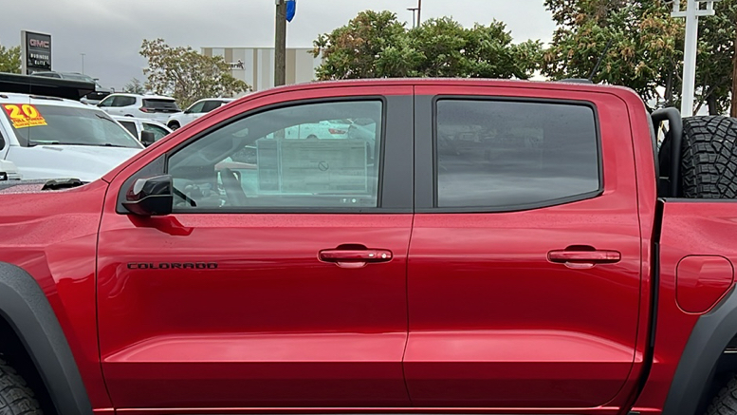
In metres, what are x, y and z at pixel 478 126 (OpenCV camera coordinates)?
(0.42, -0.30, 4.50)

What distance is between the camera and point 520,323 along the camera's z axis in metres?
4.27

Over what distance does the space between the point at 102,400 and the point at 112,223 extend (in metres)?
0.65

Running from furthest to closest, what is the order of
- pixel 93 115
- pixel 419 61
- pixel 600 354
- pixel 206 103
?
pixel 419 61 > pixel 206 103 > pixel 93 115 > pixel 600 354

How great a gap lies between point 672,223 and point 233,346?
1655 mm

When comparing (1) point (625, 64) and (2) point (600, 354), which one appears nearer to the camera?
(2) point (600, 354)

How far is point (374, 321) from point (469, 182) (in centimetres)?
63

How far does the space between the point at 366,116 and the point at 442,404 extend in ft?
3.67

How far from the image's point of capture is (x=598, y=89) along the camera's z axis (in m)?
4.62

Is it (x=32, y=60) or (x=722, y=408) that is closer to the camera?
(x=722, y=408)

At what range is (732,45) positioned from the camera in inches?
1581

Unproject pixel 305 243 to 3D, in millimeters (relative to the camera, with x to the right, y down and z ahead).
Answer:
(-224, 131, 4278)

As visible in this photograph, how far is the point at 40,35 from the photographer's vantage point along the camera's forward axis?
34.5 metres

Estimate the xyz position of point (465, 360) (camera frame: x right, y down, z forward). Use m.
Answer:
(0.35, 0.55, 4.24)

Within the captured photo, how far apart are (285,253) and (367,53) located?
5983 centimetres

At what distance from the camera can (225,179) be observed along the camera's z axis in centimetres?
445

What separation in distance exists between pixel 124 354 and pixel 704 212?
2164 mm

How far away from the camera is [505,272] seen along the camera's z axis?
13.9 ft

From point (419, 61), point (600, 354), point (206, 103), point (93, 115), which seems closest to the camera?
point (600, 354)

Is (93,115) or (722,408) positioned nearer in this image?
(722,408)

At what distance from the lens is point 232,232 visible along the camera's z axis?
4310mm

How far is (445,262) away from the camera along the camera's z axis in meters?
4.25

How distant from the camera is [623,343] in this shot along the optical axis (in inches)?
168
